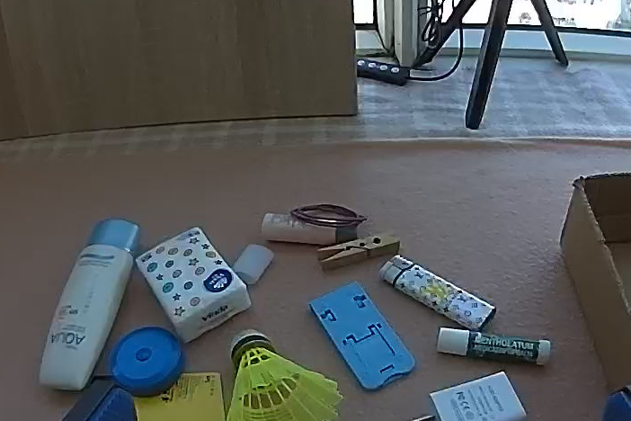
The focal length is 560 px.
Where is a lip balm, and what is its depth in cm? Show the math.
Pixel: (495, 346)
Edges: (437, 339), (550, 355)
Apparent size = √((550 − 437)² + (355 − 339)²) = 114 px
Real size ≈ 7.1 cm
Depth = focal length × real size / apparent size = 560 × 7.1 / 114 = 34.9 cm
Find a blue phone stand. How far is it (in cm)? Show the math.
Pixel: (361, 336)
Edges: (339, 352), (385, 319)
Apparent size = √((385 − 339)² + (352 − 319)²) = 57 px
Real size ≈ 3.7 cm
Depth = focal length × real size / apparent size = 560 × 3.7 / 57 = 36.4 cm
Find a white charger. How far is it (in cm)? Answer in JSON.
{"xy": [468, 419], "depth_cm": 28.4}
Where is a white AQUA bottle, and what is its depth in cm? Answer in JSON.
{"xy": [86, 309], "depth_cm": 34.2}
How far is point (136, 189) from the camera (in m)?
0.474
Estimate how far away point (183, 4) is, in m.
0.482
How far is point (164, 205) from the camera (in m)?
0.456
